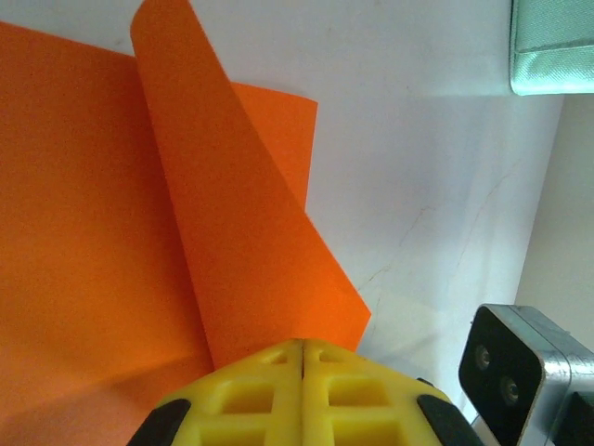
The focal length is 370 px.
Say whether the point at (39,316) sits closer to the lens than the point at (477,43) does.
Answer: Yes
Distance of the point at (505,40) from the lens?
Answer: 277 millimeters
Could you check which is nearer to the camera, the point at (37,58) or the point at (133,269)?
Answer: The point at (37,58)
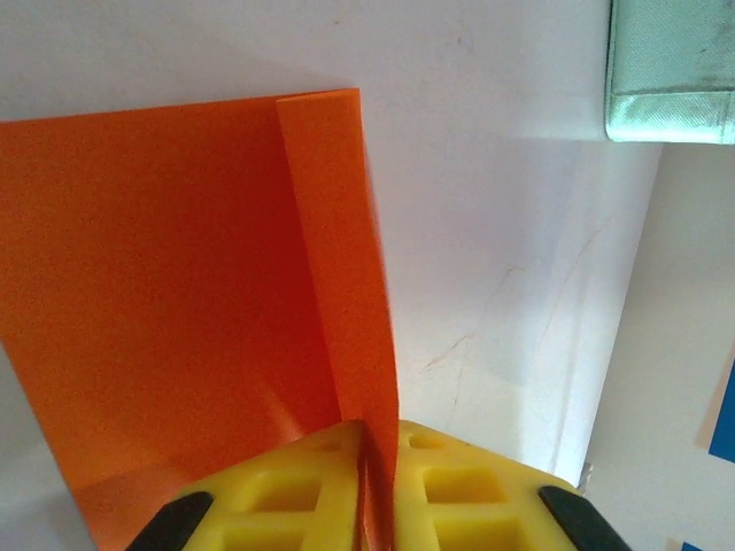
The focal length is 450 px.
Say whether the point at (366,454) sits closer to the lens than the point at (665,23) does.
Answer: Yes
Distance of the point at (84,358) from the lens?
Answer: 86 millimeters
Could you check which is nearer to the camera, the point at (580,481) or the point at (412,153)?
Answer: The point at (412,153)
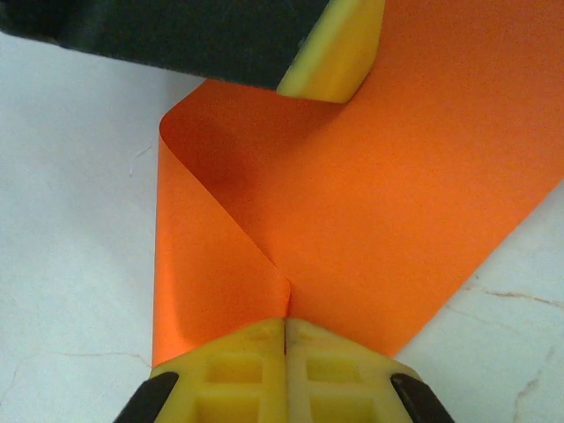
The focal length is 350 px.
Say whether the point at (190,284) sits closer to the lens than the point at (545,32) does.
Answer: No
Distance of the point at (13,211) from the lens?
Answer: 151 millimeters
Could you check which is nearer to the camera, the point at (218,116) or the point at (345,303)?
Answer: The point at (345,303)
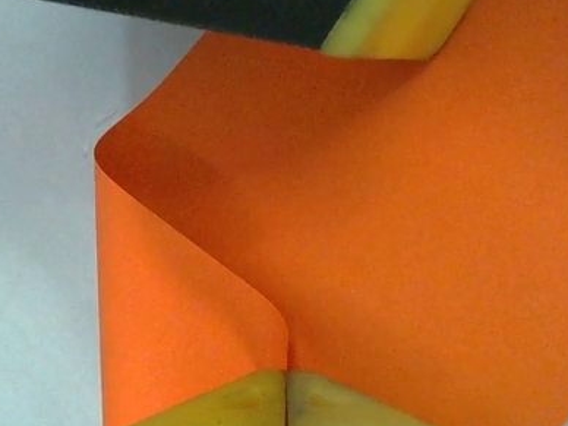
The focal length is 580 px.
Distance of the point at (382,199) from the lens?
Answer: 104 millimeters
Could you check which is nearer to the camera, the point at (277,98) or the point at (258,381)?
Answer: The point at (258,381)
